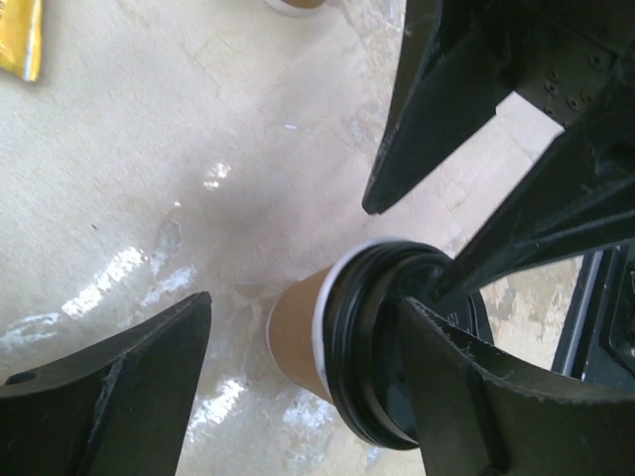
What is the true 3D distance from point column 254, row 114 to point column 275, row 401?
18.4 centimetres.
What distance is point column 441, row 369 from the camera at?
9.6 centimetres.
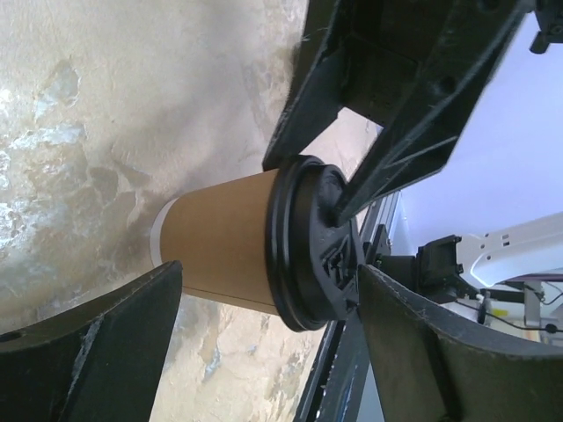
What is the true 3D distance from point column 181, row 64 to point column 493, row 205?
73.3 centimetres.
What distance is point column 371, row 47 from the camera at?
18.7 centimetres.
